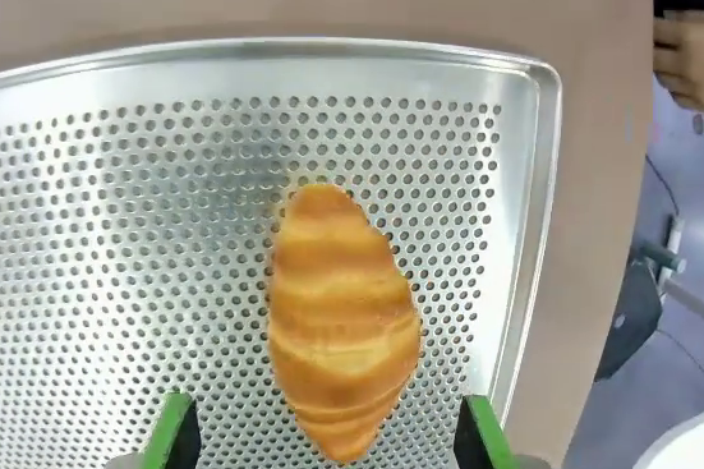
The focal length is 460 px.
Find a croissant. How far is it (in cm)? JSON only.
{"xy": [341, 318], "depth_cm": 18.0}
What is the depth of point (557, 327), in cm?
26.4
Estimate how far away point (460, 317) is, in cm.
24.5
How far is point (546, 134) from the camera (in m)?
0.21
